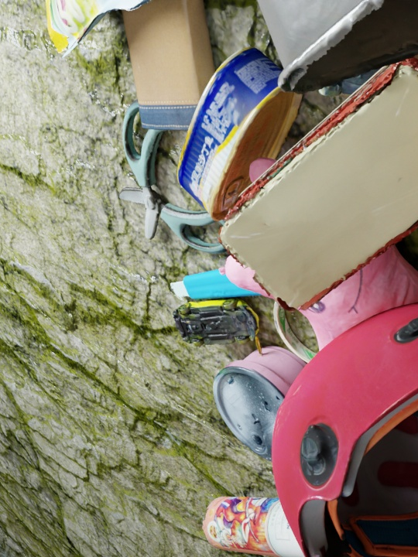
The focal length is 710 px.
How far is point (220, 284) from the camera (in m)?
0.72
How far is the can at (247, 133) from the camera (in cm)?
57.4
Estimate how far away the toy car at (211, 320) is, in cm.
75.5
